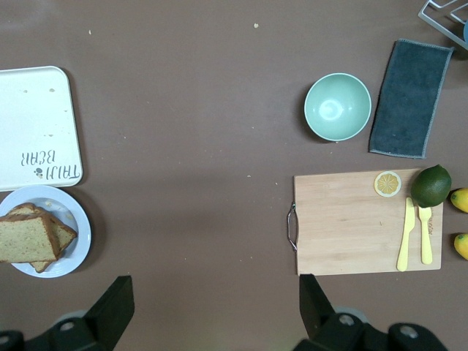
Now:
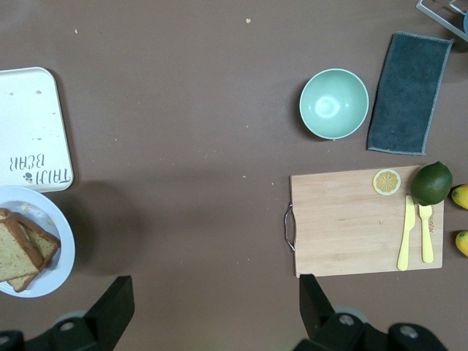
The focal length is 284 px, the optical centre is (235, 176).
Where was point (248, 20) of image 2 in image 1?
[256, 25]
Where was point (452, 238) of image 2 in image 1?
[450, 240]
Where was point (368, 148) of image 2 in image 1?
[370, 151]
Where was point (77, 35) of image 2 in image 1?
[90, 36]
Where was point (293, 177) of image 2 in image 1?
[297, 177]
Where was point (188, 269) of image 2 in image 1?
[192, 266]
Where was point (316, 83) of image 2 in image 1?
[320, 87]
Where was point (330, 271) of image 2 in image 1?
[331, 270]
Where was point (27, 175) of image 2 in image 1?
[38, 170]
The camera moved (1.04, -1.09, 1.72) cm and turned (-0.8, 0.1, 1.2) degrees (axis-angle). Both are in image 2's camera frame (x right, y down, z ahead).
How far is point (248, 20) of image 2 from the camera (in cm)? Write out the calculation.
Same point in image 1: (256, 25)
Lens distortion: small
Corrected for the turn = (256, 25) rotated by (0.8, -0.1, -1.2) degrees = (252, 19)
Disparity in x = 252 - 248 = 4 px, too small to triangulate
Depth ≈ 57.2 cm
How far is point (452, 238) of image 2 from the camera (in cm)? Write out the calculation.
Same point in image 1: (450, 240)
Lens distortion: small
Corrected for the turn = (450, 240) rotated by (0.8, -0.1, -1.2) degrees = (450, 231)
Disparity in y = 231 - 238 = -7 px, too small to triangulate
Depth ≈ 63.0 cm
